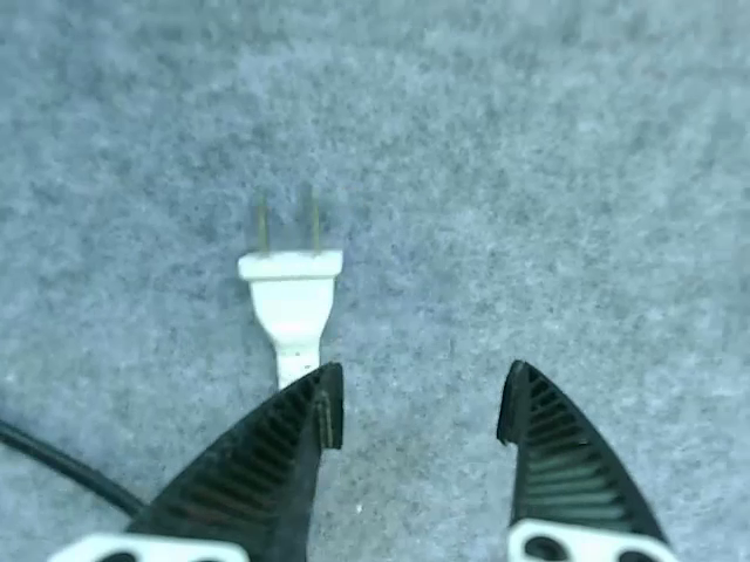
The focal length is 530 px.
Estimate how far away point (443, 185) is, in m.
0.132
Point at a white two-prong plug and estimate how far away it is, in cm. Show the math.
Location: (290, 281)
Endpoints: (251, 303), (339, 272)
Size in pixels = √((339 - 251)² + (303 - 272)²) = 93 px
Real size ≈ 2.4 cm
Distance = focal length × real size / size in pixels = 530 × 2.4 / 93 = 13.7 cm
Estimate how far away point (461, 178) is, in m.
0.132
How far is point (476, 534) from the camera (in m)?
0.163
